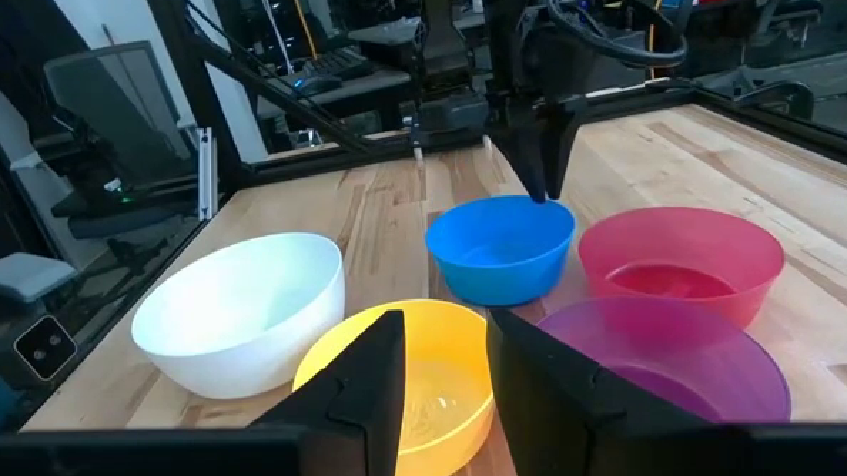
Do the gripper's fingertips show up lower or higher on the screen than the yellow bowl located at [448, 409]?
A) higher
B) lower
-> A) higher
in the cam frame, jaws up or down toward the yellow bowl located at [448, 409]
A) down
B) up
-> A) down
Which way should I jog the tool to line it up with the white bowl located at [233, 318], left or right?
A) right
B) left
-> B) left
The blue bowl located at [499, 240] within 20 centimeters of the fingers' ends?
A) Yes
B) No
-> B) No
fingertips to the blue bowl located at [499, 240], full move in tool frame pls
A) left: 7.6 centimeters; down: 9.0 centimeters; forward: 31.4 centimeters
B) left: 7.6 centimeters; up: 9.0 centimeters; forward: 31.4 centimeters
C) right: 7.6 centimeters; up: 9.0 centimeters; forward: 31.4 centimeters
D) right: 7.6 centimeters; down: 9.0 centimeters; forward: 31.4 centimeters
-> D) right: 7.6 centimeters; down: 9.0 centimeters; forward: 31.4 centimeters
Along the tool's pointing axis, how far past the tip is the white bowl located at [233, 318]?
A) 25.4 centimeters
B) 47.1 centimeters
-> A) 25.4 centimeters
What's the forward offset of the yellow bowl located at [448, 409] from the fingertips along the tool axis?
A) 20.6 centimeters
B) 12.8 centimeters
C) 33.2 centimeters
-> B) 12.8 centimeters
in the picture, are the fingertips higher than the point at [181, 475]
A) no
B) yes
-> B) yes
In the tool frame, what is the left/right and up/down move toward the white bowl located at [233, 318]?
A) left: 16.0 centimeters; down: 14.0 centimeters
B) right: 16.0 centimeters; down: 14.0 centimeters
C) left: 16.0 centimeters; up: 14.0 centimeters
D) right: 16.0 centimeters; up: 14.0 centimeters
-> A) left: 16.0 centimeters; down: 14.0 centimeters
